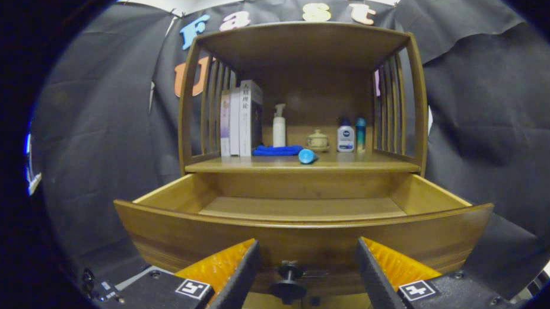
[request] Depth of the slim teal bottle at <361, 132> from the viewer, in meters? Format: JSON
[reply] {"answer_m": 0.639}
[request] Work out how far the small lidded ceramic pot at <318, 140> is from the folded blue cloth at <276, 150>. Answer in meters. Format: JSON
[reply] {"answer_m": 0.148}
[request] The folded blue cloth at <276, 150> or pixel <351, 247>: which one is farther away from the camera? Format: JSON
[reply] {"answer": "folded blue cloth at <276, 150>"}
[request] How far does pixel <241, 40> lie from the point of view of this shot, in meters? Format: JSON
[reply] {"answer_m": 0.425}
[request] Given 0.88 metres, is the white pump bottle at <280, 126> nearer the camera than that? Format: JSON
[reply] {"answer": true}
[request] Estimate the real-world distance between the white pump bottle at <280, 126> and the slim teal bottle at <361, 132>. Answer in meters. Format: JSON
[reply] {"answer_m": 0.295}
